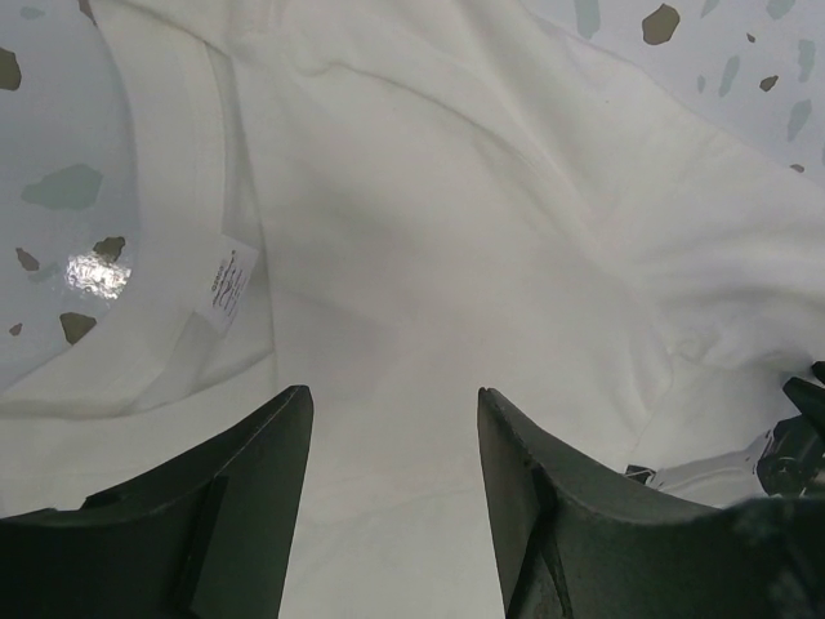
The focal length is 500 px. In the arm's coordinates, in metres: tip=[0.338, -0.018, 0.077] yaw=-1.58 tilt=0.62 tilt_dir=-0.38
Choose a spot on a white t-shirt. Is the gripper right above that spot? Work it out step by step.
White t-shirt: at (494, 209)
Where the gripper would land: (358, 329)
Offset right in the picture ≈ 0.060 m
Offset up in the picture ≈ 0.050 m
Picture right, in the arm's axes = (cos(yaw), sin(yaw)) = (cos(-1.58), sin(-1.58)) = (-0.009, -1.000)
Picture up, in the arm's axes = (-sin(yaw), cos(yaw)) = (1.000, -0.009)
Move = offset right · picture right + offset up · picture up = 0.060 · (-0.009, -1.000) + 0.050 · (1.000, -0.009) = (0.049, -0.060) m
Target = tip + move = (0.338, -0.018) + (0.049, -0.060) = (0.387, -0.078) m
Distance to move = √(0.049² + (-0.060)²) = 0.077 m
Lined up (within 0.02 m)? 0.077 ≥ 0.02, so no
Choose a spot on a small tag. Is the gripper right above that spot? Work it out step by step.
Small tag: at (219, 308)
Where the gripper would land: (358, 329)
Offset right in the picture ≈ -0.054 m
Offset up in the picture ≈ 0.014 m
Picture right, in the arm's axes = (cos(yaw), sin(yaw)) = (cos(-1.58), sin(-1.58)) = (-0.009, -1.000)
Picture up, in the arm's axes = (-sin(yaw), cos(yaw)) = (1.000, -0.009)
Move = offset right · picture right + offset up · picture up = -0.054 · (-0.009, -1.000) + 0.014 · (1.000, -0.009) = (0.014, 0.054) m
Target = tip + move = (0.338, -0.018) + (0.014, 0.054) = (0.352, 0.036) m
Distance to move = √(0.014² + 0.054²) = 0.056 m
Lined up (within 0.02 m)? 0.056 ≥ 0.02, so no
